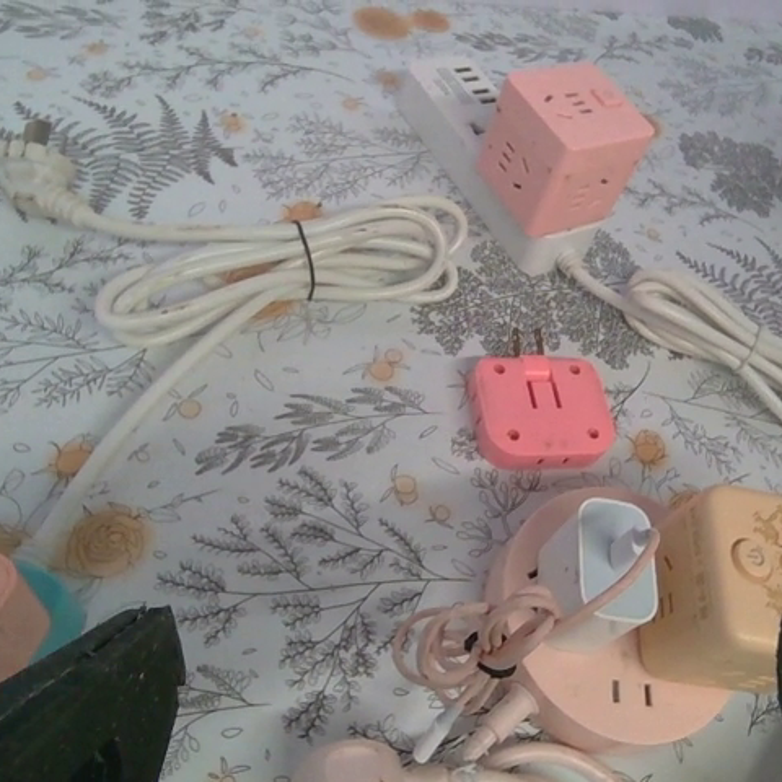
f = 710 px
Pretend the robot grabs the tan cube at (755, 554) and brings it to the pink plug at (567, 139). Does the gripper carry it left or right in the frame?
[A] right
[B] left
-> [B]
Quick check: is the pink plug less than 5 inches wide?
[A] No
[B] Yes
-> [B]
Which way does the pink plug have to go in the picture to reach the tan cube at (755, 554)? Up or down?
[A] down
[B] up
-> [A]
